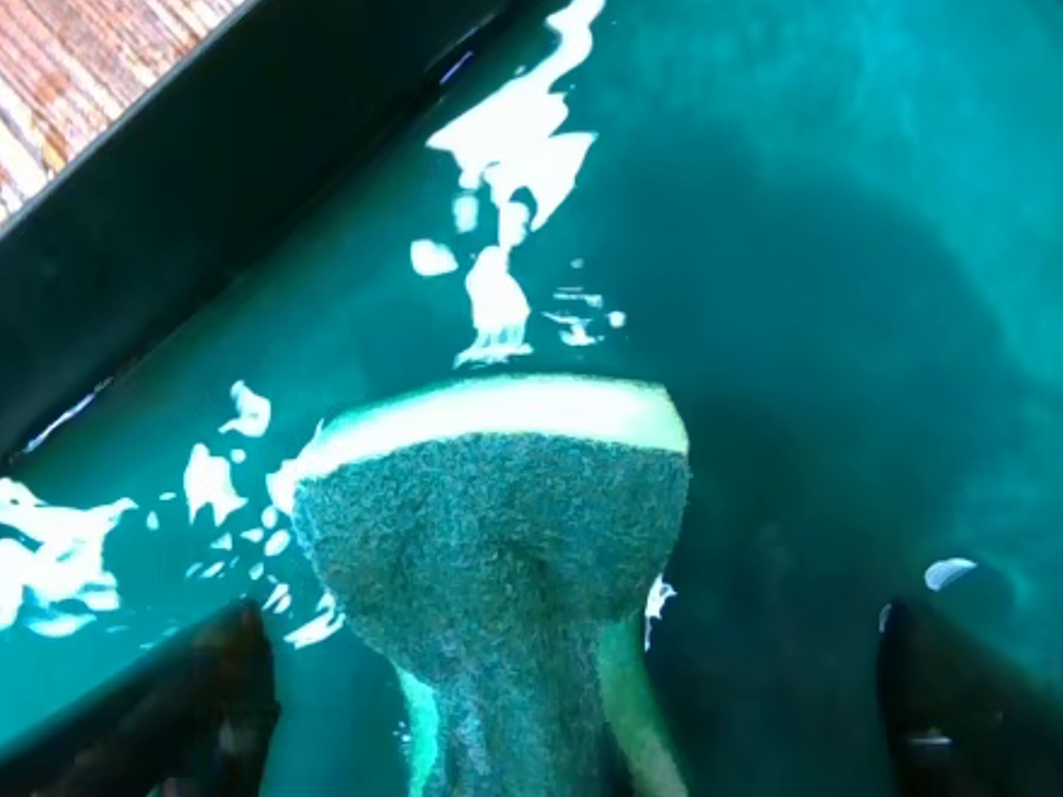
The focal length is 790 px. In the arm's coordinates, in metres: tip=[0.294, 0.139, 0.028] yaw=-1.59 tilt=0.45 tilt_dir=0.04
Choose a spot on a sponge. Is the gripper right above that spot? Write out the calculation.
Sponge: pixel (489, 503)
Where the gripper would land: (574, 603)
Gap right in the image ≈ -0.011 m
Gap up in the image ≈ 0.015 m
Image right, in the arm's axes = (cos(yaw), sin(yaw)) = (cos(-1.59), sin(-1.59)) = (-0.019, -1.000)
Image up, in the arm's axes = (-sin(yaw), cos(yaw)) = (1.000, -0.019)
Move = gap right * image right + gap up * image up = -0.011 * (-0.019, -1.000) + 0.015 * (1.000, -0.019) = (0.015, 0.011) m
Goal = tip + move = (0.294, 0.139) + (0.015, 0.011) = (0.309, 0.150) m
Length of the move = sqrt(0.015^2 + 0.011^2) = 0.019 m
Lined up (within 0.02 m)? 0.019 < 0.02, so yes
